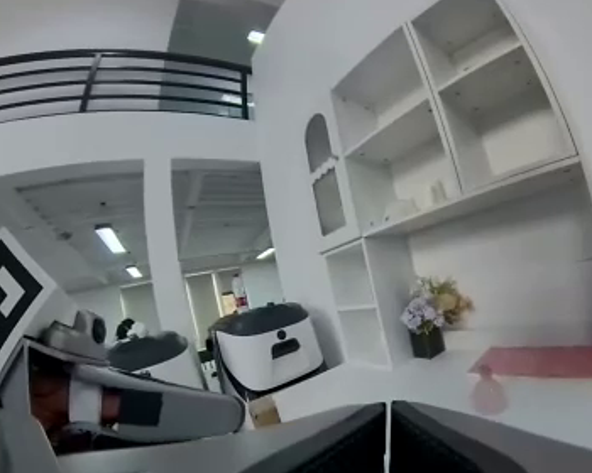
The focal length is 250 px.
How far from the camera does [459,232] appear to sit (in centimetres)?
79.6

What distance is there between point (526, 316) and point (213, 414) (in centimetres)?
88.7

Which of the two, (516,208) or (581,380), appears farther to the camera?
(516,208)

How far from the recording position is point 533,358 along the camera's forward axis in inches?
17.63

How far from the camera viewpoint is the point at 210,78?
9.143 ft

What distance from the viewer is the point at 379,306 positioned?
0.853m

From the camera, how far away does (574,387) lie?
268 millimetres

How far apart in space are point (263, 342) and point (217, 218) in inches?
122.28

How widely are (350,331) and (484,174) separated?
82.9 centimetres

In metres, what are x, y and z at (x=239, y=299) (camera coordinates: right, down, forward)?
(-0.343, 0.362, 1.544)

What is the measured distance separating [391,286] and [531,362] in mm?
560

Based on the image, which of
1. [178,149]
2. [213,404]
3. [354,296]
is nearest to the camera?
[213,404]

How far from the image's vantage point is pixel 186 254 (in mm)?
5482

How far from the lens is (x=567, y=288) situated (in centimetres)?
44.8

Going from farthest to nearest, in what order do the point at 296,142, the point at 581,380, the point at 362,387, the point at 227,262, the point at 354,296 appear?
1. the point at 227,262
2. the point at 296,142
3. the point at 354,296
4. the point at 362,387
5. the point at 581,380

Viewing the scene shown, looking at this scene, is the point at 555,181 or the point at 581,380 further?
the point at 555,181

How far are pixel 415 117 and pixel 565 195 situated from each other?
1.743ft

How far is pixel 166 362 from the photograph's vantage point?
1.135 meters

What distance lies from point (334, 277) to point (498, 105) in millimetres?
926

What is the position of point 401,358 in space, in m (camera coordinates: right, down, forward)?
(0.374, 0.462, 0.826)

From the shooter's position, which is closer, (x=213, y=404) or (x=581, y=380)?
(x=213, y=404)

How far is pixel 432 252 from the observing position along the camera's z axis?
35.55 inches

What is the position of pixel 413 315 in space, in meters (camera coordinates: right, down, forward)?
(0.378, 0.259, 0.753)
